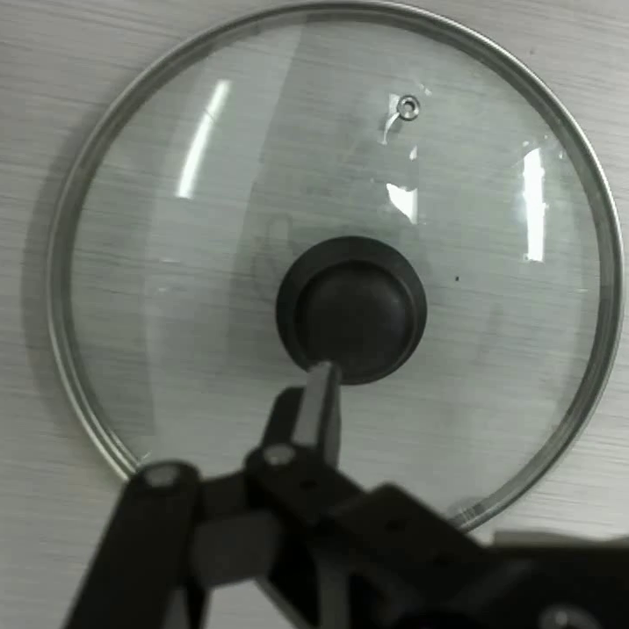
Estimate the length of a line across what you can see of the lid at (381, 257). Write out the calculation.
Physical span ≈ 24.8 cm
Edge pixels: (58, 207), (621, 295)
Span in pixels = √((621 − 58)² + (295 − 207)²) = 570 px
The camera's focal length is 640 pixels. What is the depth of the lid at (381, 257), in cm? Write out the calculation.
Distance from the camera = focal length × physical span ÷ span in pixels = 640 × 24.8 ÷ 570 = 27.8 cm
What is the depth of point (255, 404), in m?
0.29
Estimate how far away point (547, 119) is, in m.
0.28
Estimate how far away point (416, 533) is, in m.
0.09
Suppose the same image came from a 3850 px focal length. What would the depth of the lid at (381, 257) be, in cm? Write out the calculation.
Distance from the camera = focal length × physical span ÷ span in pixels = 3850 × 24.8 ÷ 570 = 167.5 cm
